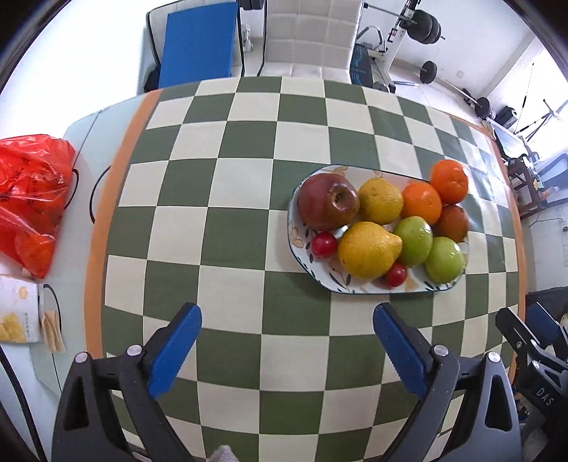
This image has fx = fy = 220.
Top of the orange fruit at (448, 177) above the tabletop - 3.1 in
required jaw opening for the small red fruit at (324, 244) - 1.1 in
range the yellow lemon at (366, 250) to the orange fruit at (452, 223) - 5.7 in
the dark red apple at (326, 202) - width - 2.4 in
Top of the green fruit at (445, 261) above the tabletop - 2.2 in
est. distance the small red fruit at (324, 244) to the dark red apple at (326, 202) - 1.8 in
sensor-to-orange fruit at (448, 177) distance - 8.4 in
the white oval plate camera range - 9.3 in
